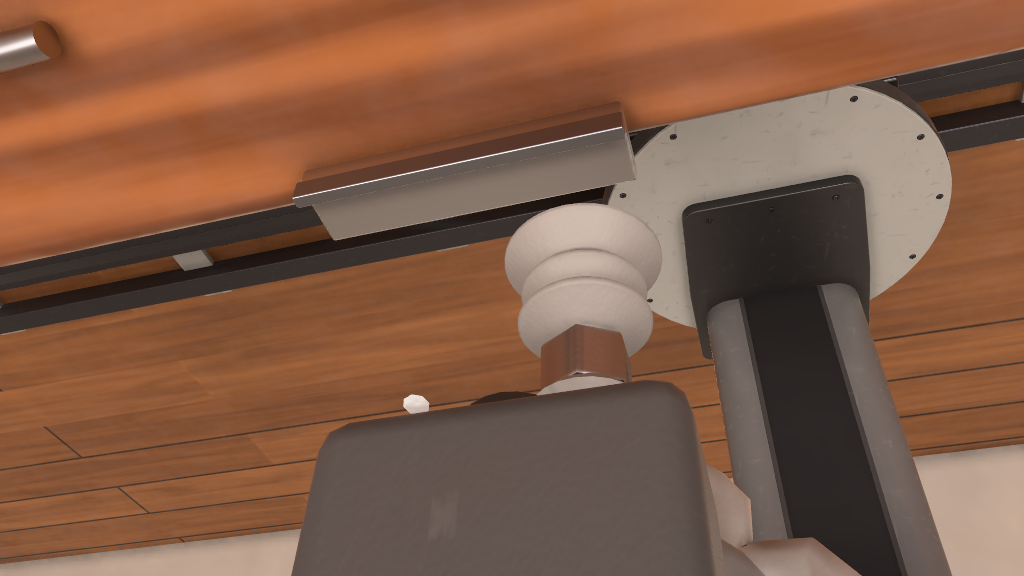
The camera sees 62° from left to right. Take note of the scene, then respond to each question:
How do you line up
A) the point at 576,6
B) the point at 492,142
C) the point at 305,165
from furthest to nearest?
the point at 305,165 > the point at 492,142 > the point at 576,6

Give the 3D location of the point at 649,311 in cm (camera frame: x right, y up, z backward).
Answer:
(2.0, -0.3, -12.3)

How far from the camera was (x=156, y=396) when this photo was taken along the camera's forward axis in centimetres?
185.3

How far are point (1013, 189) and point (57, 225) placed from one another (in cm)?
138.8

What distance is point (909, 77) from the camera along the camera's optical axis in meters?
1.19

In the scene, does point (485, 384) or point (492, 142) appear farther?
point (485, 384)

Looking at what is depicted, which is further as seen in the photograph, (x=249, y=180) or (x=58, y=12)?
(x=249, y=180)

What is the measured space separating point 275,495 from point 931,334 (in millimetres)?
1563

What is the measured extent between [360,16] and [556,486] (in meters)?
0.33

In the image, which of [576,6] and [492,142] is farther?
[492,142]

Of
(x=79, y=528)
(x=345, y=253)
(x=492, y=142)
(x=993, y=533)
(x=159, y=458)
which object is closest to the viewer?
(x=492, y=142)

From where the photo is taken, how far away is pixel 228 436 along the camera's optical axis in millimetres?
1961

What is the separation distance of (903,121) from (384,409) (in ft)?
4.06

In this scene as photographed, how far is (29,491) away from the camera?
2180mm

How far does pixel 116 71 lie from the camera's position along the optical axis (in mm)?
384

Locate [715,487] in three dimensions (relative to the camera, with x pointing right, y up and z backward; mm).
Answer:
(24, -23, -99)

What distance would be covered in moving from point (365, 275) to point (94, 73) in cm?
117.2

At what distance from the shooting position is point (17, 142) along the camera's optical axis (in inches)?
16.34

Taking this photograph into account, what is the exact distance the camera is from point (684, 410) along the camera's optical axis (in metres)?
0.06

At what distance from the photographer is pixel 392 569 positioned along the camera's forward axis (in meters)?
0.06

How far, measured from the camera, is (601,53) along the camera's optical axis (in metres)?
0.37

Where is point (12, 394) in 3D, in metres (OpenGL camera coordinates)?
(-1.098, -0.234, -1.864)

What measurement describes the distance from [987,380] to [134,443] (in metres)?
1.88
